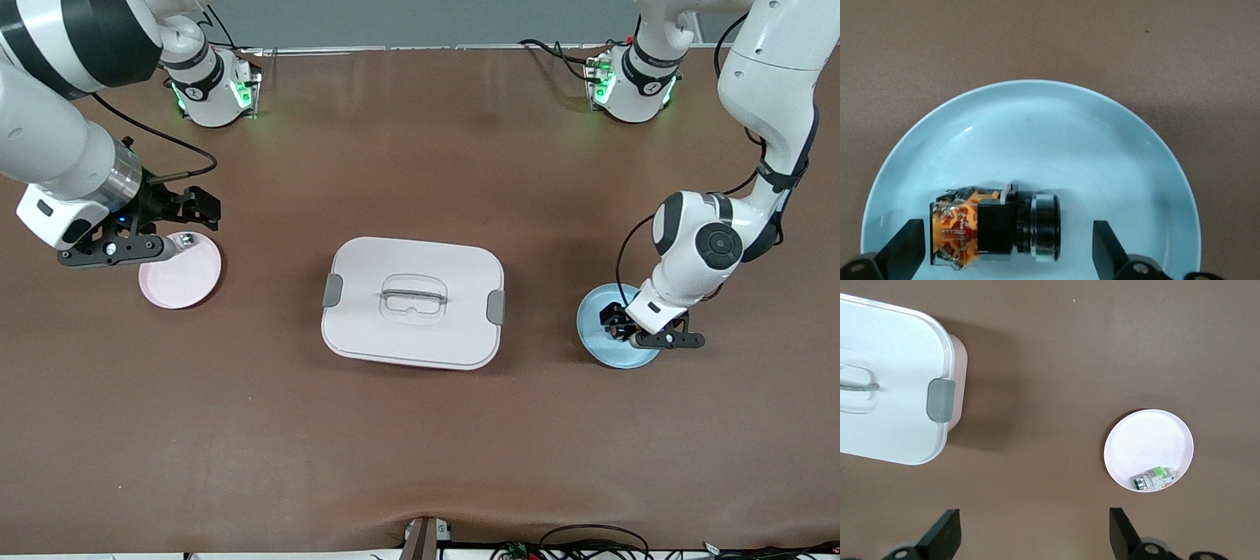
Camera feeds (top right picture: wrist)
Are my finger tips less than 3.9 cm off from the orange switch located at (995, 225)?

yep

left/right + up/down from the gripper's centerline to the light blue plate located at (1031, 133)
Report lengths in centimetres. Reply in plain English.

Needs 1.3 cm right and 5.9 cm up to point at the light blue plate located at (1031, 133).

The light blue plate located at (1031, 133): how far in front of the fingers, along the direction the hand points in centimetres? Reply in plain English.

0.8 cm from the fingertips.

